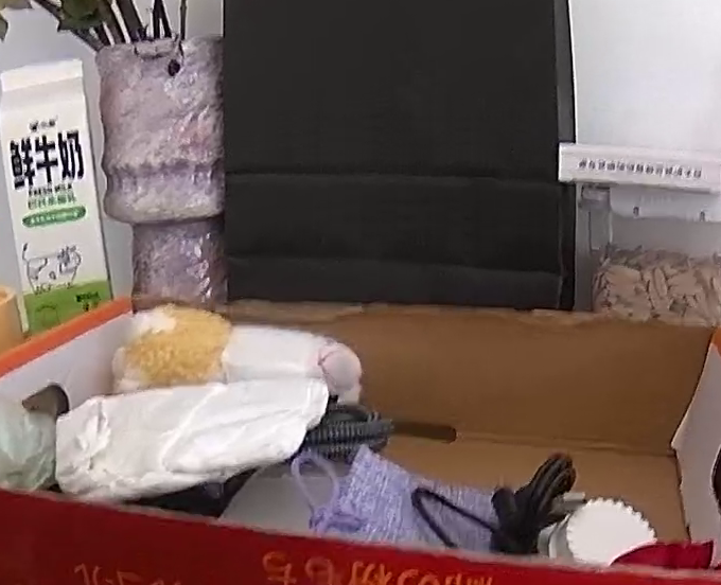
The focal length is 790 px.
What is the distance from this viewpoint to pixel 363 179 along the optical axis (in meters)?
0.563

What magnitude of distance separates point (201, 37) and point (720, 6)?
0.402m

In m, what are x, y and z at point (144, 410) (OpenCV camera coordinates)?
(-0.082, 0.044, 0.289)

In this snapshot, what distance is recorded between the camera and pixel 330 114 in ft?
1.846

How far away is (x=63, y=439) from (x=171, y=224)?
1.182ft

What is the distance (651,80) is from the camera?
576mm

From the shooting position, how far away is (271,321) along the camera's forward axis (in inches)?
16.78

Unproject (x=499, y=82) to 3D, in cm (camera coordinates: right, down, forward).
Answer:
(9.2, -14.2, 50.8)

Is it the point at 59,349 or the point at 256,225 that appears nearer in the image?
the point at 59,349

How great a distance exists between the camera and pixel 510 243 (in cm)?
52.9

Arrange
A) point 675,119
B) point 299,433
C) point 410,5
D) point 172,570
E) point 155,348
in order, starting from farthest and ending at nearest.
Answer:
point 675,119 → point 410,5 → point 155,348 → point 299,433 → point 172,570

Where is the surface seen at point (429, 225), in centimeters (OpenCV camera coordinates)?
(4.8, -4.7, 55.0)

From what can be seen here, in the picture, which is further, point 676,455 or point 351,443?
point 676,455

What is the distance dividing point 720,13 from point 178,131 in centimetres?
43.3

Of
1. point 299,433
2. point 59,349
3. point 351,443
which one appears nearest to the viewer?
point 299,433

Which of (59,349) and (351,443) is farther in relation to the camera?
(59,349)

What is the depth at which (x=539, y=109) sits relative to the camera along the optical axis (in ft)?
1.638

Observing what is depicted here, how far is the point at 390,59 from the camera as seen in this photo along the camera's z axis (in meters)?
0.539

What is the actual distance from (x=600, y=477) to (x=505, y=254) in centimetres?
20.7

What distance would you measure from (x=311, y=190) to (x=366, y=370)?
20.4 cm

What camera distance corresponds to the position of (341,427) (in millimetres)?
292

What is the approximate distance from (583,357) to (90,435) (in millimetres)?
238

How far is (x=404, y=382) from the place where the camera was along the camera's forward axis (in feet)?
1.355
